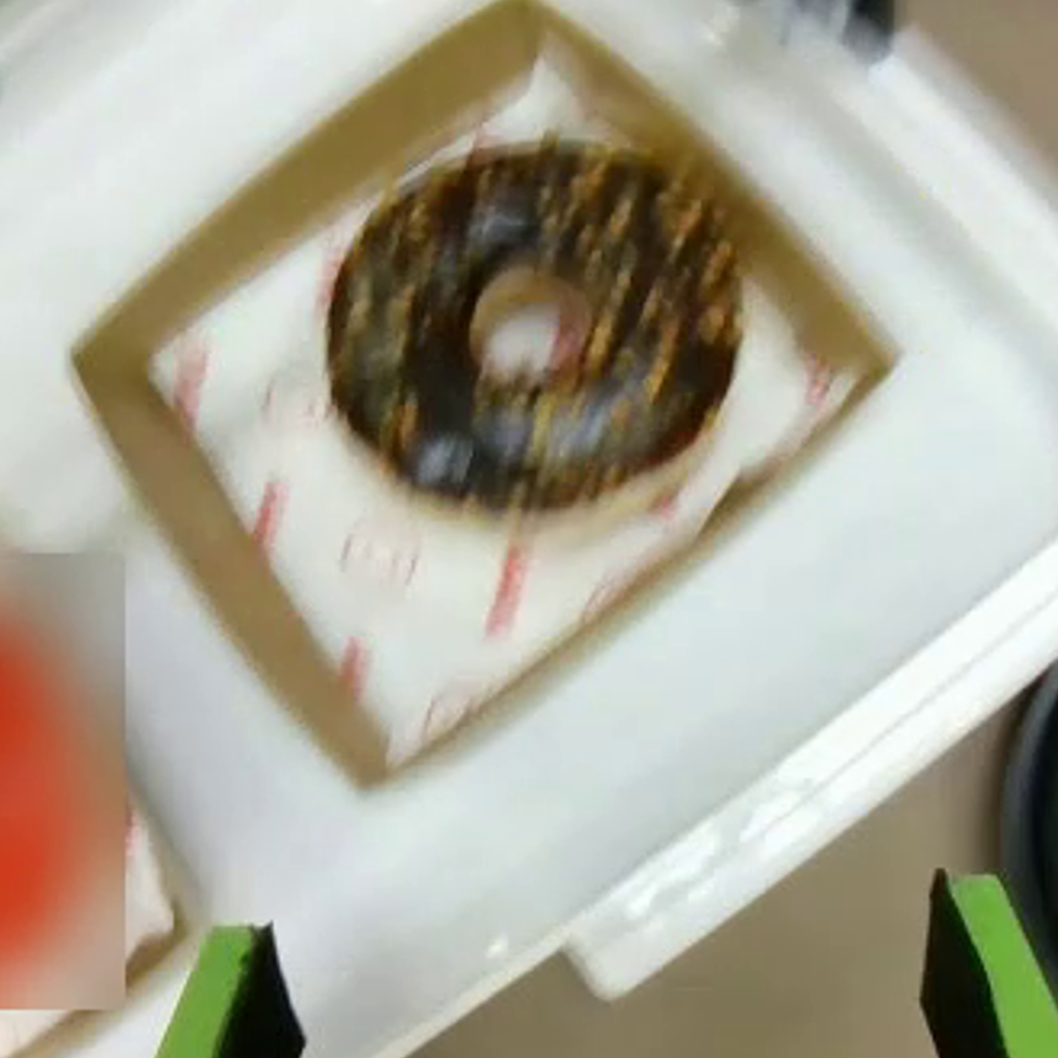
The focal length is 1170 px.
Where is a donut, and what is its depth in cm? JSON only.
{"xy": [583, 223], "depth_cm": 24.5}
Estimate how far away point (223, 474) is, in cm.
27.9
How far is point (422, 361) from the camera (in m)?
0.24
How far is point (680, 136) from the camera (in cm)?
25.0
